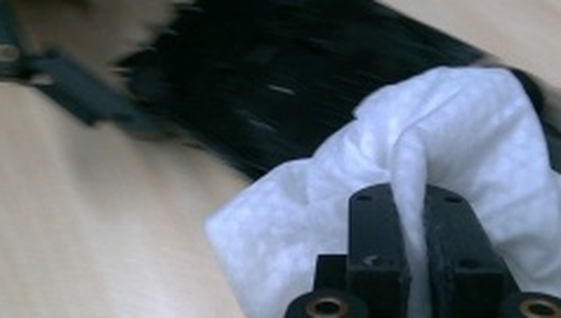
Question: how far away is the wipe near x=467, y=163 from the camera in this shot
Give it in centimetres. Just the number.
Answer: 10

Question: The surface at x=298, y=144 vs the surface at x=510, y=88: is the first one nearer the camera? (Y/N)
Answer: N

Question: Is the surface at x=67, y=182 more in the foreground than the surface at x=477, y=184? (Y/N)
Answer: N

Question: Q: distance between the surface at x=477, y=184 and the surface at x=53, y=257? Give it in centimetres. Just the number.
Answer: 14

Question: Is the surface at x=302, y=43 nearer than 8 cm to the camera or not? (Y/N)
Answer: N

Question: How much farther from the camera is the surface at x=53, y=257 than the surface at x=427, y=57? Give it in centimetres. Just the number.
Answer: 4

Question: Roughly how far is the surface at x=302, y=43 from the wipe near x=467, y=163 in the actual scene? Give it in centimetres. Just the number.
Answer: 8

